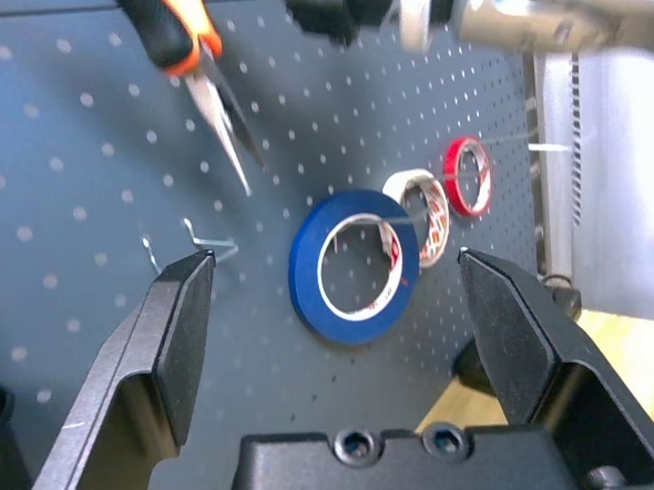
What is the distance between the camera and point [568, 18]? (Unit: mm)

163 millimetres.

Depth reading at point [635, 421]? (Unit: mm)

69 millimetres.

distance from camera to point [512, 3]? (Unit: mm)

165 millimetres.

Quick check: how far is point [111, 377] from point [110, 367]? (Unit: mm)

3 millimetres.

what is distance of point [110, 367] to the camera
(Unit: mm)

78 millimetres.

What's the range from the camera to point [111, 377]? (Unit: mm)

76 millimetres.

